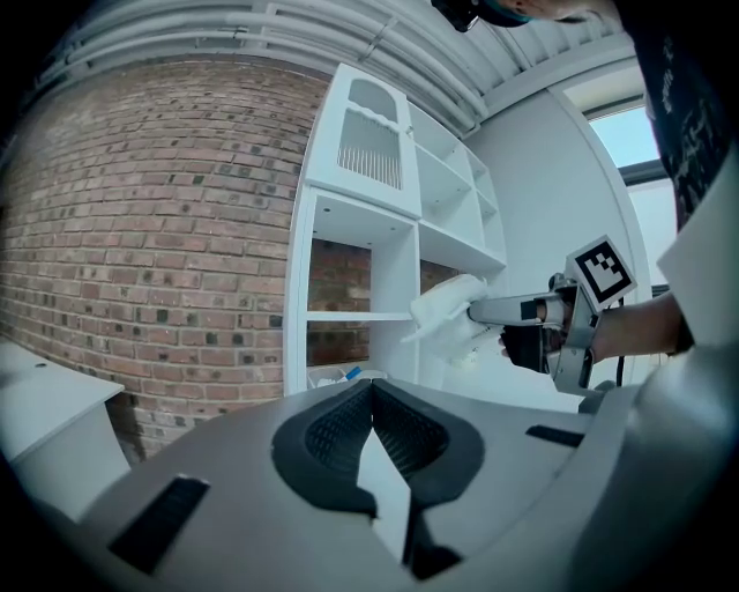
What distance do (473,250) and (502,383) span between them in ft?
1.708

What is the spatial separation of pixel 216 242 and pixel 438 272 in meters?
1.026

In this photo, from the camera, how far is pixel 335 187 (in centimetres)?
32.0

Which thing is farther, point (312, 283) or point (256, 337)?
point (312, 283)

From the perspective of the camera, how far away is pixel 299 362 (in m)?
0.275

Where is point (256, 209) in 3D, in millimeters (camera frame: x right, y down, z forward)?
(-388, -295, 507)

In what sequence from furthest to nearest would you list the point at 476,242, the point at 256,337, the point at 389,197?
the point at 476,242 → the point at 256,337 → the point at 389,197

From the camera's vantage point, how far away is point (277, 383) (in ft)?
1.687

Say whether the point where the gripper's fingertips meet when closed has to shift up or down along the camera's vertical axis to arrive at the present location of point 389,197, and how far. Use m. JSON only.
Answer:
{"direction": "up", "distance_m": 0.286}

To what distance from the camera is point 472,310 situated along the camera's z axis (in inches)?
7.20

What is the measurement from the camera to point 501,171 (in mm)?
968

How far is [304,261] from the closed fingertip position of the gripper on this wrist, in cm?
24.7

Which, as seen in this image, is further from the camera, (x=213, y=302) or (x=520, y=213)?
(x=520, y=213)

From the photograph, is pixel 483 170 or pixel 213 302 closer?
pixel 213 302

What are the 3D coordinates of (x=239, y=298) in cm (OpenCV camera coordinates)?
(-40.7, 1.1, 47.4)

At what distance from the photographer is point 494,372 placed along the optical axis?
61.5 cm

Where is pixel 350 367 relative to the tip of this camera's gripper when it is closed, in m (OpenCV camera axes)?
(-0.072, 0.189, 0.452)

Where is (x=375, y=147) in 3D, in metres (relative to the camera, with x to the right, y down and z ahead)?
(0.017, -0.394, 0.383)

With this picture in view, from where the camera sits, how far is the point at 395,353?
0.471 meters

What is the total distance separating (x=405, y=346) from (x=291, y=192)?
26.04 inches

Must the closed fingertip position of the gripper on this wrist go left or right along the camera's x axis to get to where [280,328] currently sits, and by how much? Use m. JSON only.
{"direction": "left", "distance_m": 0.303}

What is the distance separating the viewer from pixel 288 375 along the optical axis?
0.884 feet

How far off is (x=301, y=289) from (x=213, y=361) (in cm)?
44.7

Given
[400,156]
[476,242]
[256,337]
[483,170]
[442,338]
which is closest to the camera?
[442,338]

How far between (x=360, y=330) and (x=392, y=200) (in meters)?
0.479

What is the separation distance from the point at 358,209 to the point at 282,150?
1.781ft

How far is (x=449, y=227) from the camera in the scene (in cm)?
77.5
